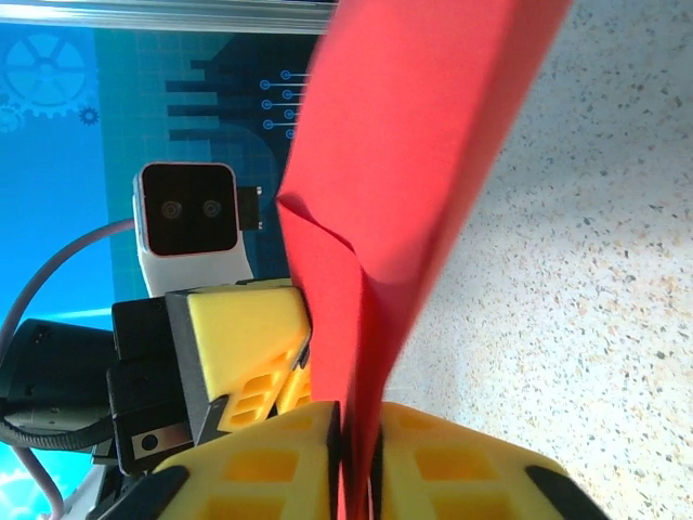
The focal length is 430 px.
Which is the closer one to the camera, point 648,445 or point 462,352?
point 648,445

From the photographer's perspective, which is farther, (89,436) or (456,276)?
(456,276)

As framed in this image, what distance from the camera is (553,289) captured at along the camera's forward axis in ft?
0.84

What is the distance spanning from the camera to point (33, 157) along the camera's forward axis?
686 millimetres

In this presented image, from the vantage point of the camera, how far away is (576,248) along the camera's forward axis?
0.23m

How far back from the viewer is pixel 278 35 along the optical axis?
30.66 inches

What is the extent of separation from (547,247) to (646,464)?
0.12 metres

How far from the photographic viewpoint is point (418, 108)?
75mm

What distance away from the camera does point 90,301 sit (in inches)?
27.28

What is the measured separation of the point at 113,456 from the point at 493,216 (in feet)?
0.97

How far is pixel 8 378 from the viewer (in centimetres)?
20.6

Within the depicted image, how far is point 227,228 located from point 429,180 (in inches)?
5.91

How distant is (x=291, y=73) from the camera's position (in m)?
0.78

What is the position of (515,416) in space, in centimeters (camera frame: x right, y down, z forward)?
(12.1, 11.0, 30.4)

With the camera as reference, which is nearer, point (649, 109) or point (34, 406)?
point (649, 109)

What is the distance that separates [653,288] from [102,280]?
2.447 ft

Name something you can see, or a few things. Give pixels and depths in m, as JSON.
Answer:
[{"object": "folded red sheet", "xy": [422, 161], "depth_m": 0.076}]

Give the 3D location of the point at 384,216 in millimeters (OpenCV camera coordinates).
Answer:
(7, -10, 84)
